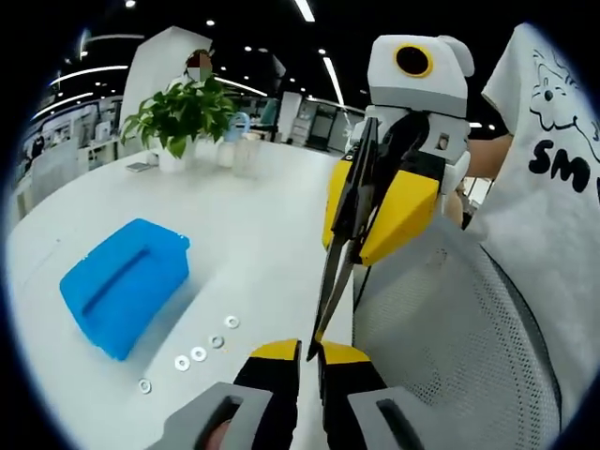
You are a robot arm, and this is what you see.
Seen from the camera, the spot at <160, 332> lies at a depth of 15.1 cm.
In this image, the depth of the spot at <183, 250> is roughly 20.0 cm.
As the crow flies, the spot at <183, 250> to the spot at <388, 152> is 22.8 cm.
